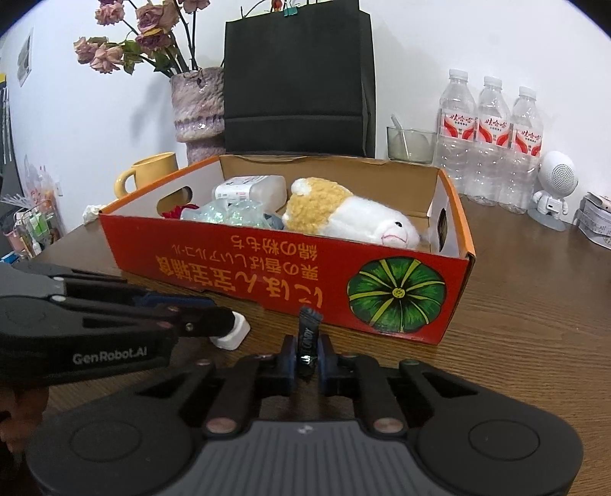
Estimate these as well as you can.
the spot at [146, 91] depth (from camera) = 583 millimeters.
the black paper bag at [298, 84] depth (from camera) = 367 millimeters.
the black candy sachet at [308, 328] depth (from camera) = 139 millimeters.
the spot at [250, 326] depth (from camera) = 199 millimeters.
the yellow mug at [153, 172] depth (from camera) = 453 millimeters.
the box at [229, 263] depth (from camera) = 195 millimeters.
